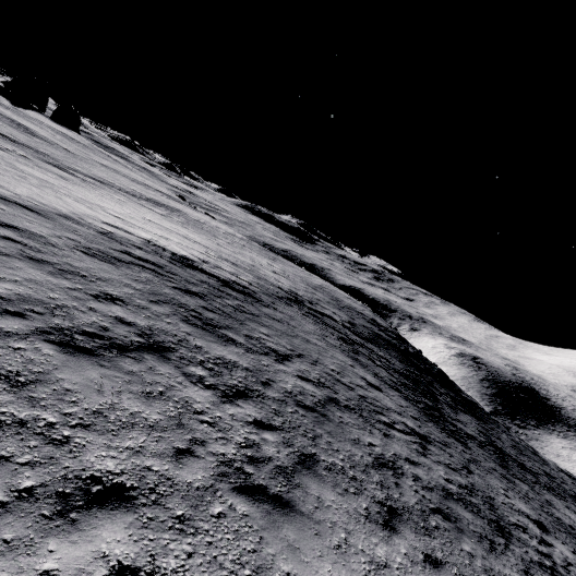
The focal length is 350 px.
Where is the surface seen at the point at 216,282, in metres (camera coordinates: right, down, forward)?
(-3.31, -0.30, 16.70)

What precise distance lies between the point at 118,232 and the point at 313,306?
1397 centimetres

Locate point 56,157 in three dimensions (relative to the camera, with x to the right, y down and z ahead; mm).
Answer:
(-18983, -10773, 29208)

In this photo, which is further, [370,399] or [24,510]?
[370,399]

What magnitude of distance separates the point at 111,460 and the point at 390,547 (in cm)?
510

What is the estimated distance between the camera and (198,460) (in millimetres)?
5780

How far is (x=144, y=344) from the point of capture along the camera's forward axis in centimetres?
820

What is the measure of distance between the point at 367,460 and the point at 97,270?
9.26 meters

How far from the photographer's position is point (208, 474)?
5.65m

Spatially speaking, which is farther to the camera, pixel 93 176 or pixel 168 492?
pixel 93 176

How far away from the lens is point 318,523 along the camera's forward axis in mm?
6014

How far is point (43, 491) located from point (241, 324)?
362 inches

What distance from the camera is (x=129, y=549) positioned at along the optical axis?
407 centimetres

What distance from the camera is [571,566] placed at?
38.2 ft

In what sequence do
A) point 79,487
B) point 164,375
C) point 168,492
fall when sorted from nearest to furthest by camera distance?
point 79,487
point 168,492
point 164,375

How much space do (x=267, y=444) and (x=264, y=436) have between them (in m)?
0.22

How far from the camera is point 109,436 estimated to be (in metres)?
5.30

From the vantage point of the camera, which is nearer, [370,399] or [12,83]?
[370,399]

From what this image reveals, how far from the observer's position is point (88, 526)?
13.4ft

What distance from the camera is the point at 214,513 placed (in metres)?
5.05

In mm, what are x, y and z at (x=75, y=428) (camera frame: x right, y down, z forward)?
(-2925, 1936, 5140)

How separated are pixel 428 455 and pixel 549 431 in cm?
8560

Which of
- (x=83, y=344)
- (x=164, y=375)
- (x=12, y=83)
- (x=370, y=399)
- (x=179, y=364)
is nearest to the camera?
(x=83, y=344)
